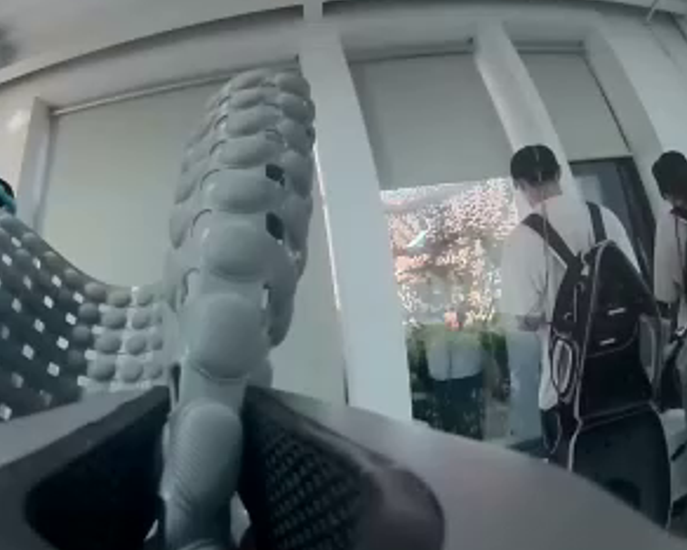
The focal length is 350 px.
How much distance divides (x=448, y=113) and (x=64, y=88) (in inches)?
83.23

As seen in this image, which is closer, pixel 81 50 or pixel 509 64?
pixel 81 50

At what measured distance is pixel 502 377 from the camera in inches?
69.54

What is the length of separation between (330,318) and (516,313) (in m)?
0.835

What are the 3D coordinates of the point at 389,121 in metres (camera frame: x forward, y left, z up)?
(1.728, -0.259, 0.750)

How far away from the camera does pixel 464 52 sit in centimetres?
186.7

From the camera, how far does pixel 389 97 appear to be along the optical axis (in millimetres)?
1752

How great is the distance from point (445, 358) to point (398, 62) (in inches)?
59.62

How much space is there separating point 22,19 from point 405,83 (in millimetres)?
2131

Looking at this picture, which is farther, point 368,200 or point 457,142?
point 457,142

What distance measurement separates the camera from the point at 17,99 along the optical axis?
4.214ft

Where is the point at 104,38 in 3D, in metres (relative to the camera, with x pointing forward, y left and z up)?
(1.247, 1.128, 1.193)

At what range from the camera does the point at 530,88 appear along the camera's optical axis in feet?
5.466

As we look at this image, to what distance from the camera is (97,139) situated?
149.1 cm

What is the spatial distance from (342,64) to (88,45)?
52.81 inches

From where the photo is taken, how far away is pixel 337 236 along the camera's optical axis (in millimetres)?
1465

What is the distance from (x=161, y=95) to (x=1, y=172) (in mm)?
1011

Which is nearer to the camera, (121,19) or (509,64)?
(121,19)

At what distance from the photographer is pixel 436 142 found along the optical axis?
1.739m

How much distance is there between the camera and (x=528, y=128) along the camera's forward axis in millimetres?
1686

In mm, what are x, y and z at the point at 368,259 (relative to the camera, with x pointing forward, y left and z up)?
(1463, -99, 59)
